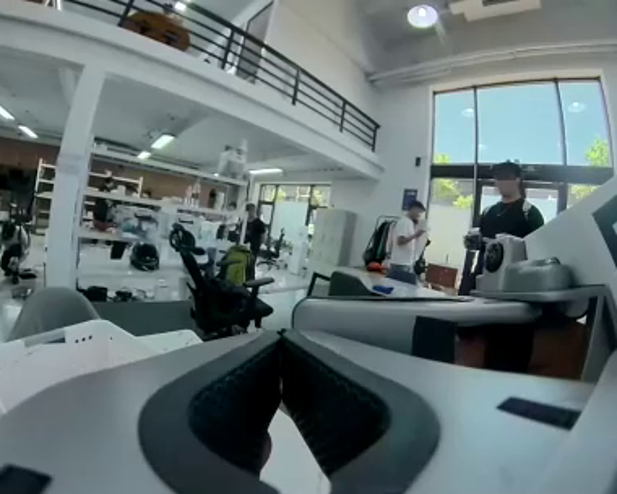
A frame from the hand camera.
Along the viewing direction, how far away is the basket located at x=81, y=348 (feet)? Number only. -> 1.1
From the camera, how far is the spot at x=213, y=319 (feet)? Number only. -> 5.5
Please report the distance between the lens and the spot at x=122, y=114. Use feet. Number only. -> 10.1
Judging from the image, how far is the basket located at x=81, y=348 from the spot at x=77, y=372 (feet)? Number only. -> 0.2
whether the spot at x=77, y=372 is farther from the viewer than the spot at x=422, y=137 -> No.
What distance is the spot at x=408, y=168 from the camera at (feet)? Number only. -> 15.8
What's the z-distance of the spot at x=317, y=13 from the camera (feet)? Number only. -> 11.1
